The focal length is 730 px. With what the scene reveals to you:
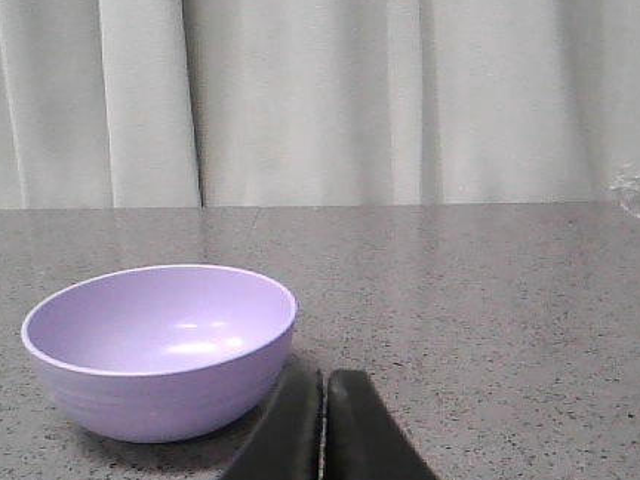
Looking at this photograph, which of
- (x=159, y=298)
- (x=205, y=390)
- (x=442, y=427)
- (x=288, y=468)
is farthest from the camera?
(x=159, y=298)

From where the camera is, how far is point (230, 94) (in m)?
0.772

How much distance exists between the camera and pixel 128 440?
1.112ft

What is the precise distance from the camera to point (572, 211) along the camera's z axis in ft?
2.418

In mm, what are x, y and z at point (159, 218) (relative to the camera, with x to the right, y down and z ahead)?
(-164, -21, 750)

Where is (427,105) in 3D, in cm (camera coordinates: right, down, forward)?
(11.2, -13.9, 76.7)

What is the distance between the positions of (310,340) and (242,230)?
0.257 m

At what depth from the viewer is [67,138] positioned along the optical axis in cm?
77.7

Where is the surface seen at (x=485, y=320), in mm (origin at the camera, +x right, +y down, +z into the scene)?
(110, 54, 491)

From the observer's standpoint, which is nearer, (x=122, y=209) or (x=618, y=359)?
(x=618, y=359)

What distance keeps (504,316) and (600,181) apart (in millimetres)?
351

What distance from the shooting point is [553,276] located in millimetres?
569

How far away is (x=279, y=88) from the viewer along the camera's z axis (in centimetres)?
76.6

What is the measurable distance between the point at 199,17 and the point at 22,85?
191 millimetres

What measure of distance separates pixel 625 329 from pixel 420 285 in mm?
148

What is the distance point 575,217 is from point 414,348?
0.341 meters

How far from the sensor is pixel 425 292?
0.542 meters

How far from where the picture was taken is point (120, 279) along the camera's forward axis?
1.371 ft

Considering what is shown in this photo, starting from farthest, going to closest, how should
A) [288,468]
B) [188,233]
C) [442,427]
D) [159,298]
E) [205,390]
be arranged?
[188,233] > [159,298] > [442,427] > [205,390] > [288,468]

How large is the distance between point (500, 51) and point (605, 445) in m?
0.487

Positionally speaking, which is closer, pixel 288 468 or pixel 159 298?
pixel 288 468

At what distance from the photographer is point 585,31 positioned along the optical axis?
747mm

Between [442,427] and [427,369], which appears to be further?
[427,369]
